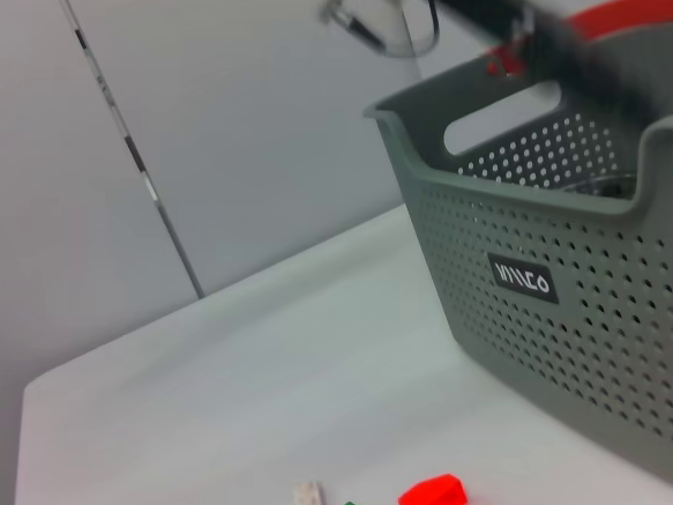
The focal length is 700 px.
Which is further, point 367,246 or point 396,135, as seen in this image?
point 367,246

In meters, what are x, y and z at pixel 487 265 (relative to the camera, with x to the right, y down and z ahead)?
(0.089, 0.008, 0.412)

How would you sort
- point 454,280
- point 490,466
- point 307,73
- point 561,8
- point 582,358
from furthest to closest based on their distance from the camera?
point 307,73, point 561,8, point 454,280, point 490,466, point 582,358

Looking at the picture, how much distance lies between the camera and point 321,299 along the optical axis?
73.8cm

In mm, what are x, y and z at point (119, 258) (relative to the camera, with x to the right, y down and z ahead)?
(-268, 7, 865)

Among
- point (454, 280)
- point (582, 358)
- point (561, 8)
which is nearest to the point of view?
point (582, 358)

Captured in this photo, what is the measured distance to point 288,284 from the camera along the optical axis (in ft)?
2.677

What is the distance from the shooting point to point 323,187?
92.6 centimetres

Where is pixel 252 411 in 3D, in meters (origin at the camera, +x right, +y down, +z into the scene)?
(-0.069, 0.131, 0.571)

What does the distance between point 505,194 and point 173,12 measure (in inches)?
23.30

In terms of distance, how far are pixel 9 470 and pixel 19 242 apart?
0.300 metres

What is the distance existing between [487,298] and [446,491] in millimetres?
119

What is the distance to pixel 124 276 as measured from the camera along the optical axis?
872 millimetres

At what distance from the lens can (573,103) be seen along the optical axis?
0.565m

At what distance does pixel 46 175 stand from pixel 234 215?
0.224m

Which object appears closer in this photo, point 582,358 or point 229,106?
point 582,358

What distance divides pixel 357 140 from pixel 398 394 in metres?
0.480

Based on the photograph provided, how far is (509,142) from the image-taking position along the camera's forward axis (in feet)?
1.833

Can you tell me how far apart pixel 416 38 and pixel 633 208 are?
676mm

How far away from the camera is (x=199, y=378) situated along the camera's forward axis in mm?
668

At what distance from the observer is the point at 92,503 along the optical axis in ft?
1.745

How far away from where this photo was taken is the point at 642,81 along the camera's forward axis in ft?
1.814

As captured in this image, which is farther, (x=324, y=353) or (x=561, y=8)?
(x=561, y=8)
